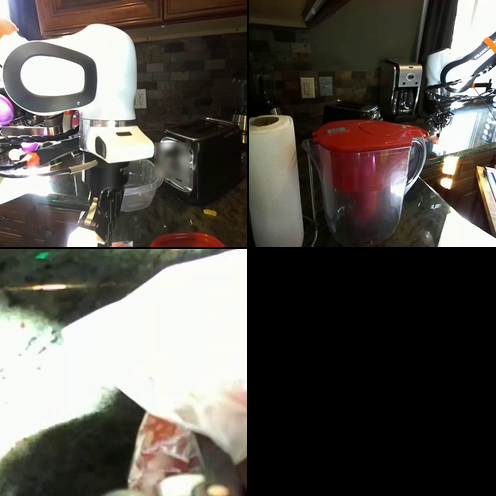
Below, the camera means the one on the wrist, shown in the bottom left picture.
From where the picture was taken, the surface at <42, 393> is about 10 in away.
Between the surface at <138, 254> and the surface at <245, 381>, the one that lies farther from the camera is the surface at <138, 254>.
The direct distance between the surface at <137, 414> and the surface at <245, 381> works out to 4 in.
Seen from the camera, the surface at <81, 460> lies at a depth of 10 in.
The distance from the camera to the surface at <64, 320> is 9 in.
